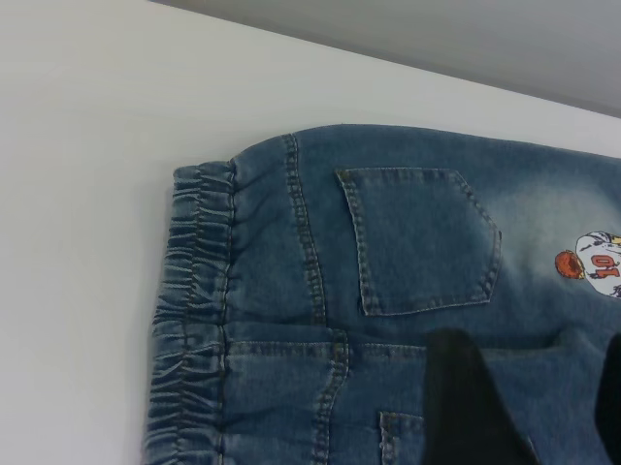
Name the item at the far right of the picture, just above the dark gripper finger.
a cartoon character graphic
Depth estimate for pixel <600, 24>, please.
about 0.573 m
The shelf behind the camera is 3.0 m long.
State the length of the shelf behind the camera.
The shelf behind the camera is 3.0 m long.
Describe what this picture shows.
A pair of blue denim pants with an elastic waistband, back pockets and a cartoon graphic lies on a white surface, with dark gripper fingers at the lower right.
Please tell me the depth of the waistband at <194, 320> as seen from the camera.
about 0.361 m
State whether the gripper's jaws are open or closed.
open
